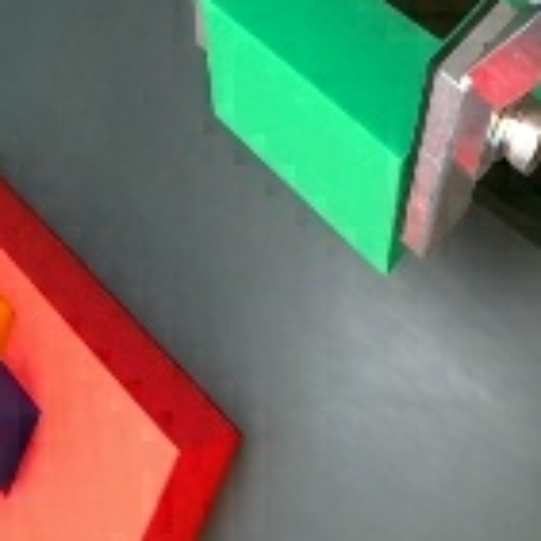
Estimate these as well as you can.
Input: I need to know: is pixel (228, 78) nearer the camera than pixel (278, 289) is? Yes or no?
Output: Yes.
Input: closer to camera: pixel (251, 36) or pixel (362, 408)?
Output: Pixel (251, 36).
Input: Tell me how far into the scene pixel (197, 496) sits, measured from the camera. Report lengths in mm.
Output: ~264 millimetres.
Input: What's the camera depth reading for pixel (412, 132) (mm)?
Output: ~130 millimetres.
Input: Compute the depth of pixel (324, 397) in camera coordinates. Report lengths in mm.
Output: ~264 millimetres.
